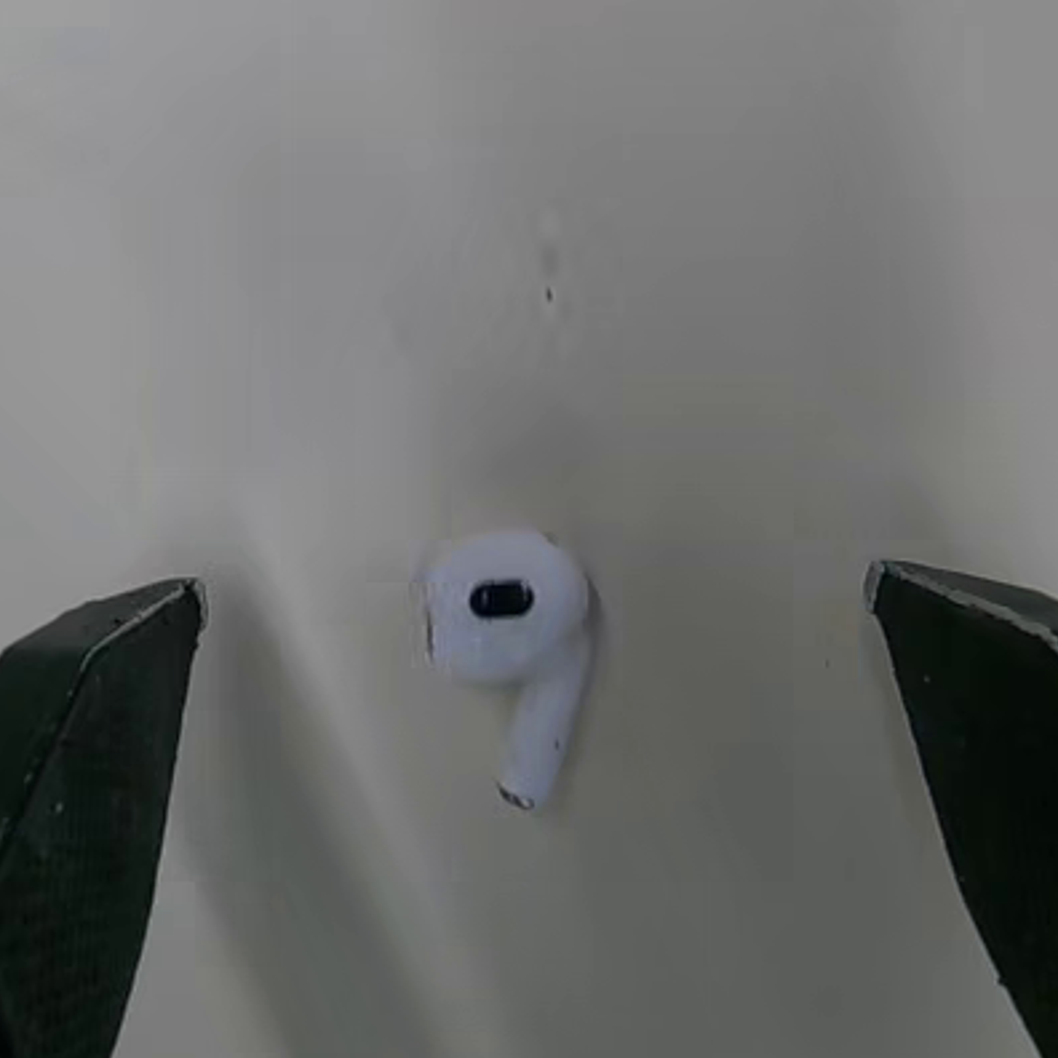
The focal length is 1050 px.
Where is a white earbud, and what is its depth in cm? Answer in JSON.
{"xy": [508, 597], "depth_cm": 11.2}
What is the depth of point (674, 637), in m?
0.11
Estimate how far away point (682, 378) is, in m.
0.11
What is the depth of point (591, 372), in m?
0.11
